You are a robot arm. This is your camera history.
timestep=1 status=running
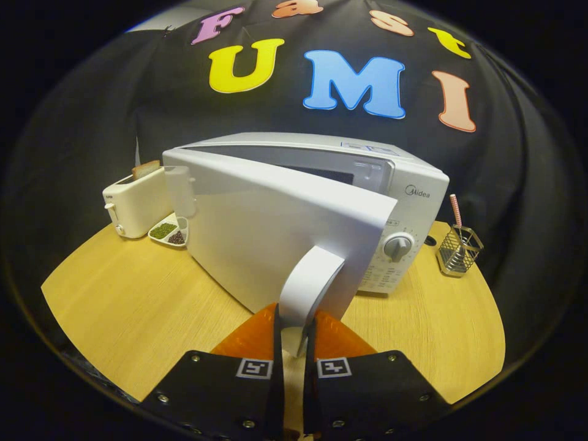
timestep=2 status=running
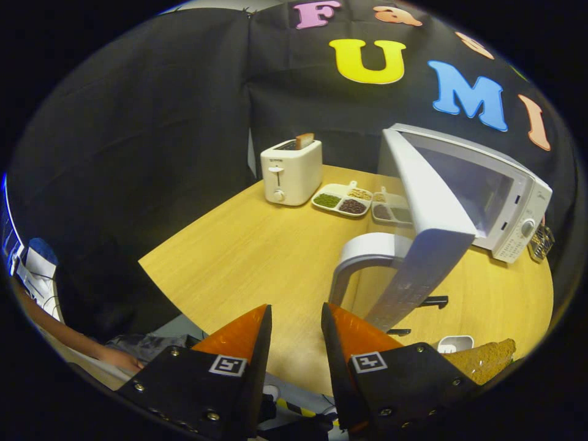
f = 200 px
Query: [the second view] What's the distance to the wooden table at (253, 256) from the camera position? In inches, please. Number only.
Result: 15.9
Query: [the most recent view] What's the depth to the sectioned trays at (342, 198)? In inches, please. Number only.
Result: 22.2
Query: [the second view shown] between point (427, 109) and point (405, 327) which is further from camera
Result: point (427, 109)
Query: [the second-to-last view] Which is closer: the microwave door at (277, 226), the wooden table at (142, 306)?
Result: microwave door
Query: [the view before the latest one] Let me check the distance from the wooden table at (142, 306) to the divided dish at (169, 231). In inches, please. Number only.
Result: 10.3
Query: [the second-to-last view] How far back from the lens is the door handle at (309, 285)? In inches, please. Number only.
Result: 4.1
